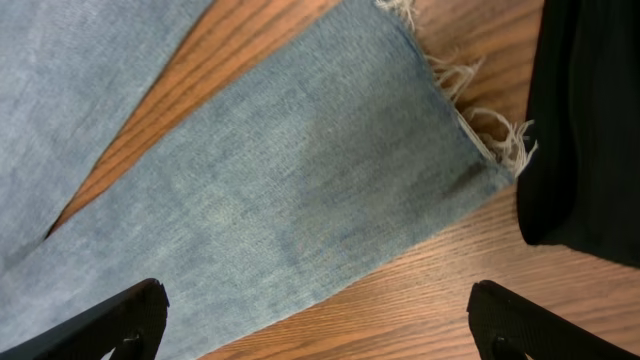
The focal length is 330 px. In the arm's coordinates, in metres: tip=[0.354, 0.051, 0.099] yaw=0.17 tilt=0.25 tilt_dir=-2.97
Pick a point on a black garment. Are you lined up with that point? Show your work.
Black garment: at (590, 120)
Going straight down, the gripper lands at: (362, 164)
Error right in the image: about 0.102 m
Error up in the image: about 0.036 m
Image right, in the arm's axes = (cos(yaw), sin(yaw)) = (cos(0.17), sin(0.17)) = (0.986, 0.169)
Image up, in the arm's axes = (-sin(yaw), cos(yaw)) = (-0.169, 0.986)
Move = error right * image right + error up * image up = 0.102 * (0.986, 0.169) + 0.036 * (-0.169, 0.986) = (0.094, 0.053) m
New position = tip + move = (0.354, 0.051) + (0.094, 0.053) = (0.448, 0.104) m
Length of the move = sqrt(0.094^2 + 0.053^2) = 0.108 m
Lined up (within 0.02 m)? 0.108 >= 0.02, so no
